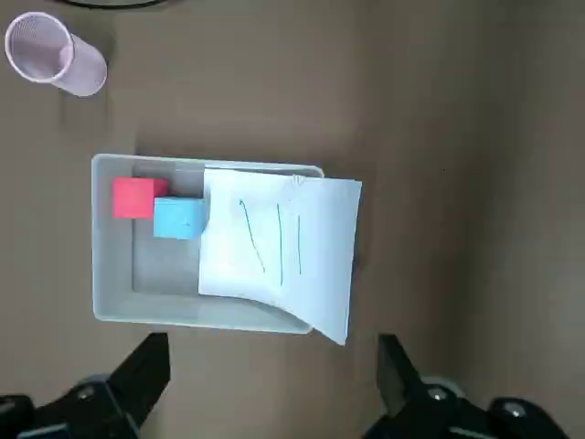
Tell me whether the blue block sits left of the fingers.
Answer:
yes
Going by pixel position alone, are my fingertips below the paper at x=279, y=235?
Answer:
yes
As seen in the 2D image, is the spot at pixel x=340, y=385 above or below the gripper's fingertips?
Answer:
below
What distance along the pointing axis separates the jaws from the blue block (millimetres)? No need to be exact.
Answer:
384 millimeters
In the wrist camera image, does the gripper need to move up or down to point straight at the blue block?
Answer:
up
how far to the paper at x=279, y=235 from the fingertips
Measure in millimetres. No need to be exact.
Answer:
444 millimeters
